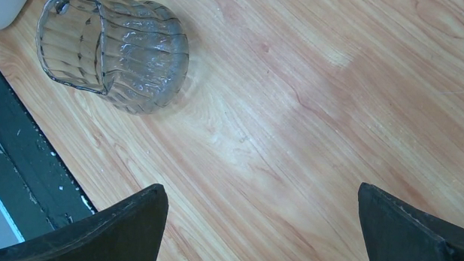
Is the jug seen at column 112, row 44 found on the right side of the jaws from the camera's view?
No
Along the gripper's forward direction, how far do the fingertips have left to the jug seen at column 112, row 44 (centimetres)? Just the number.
14.3
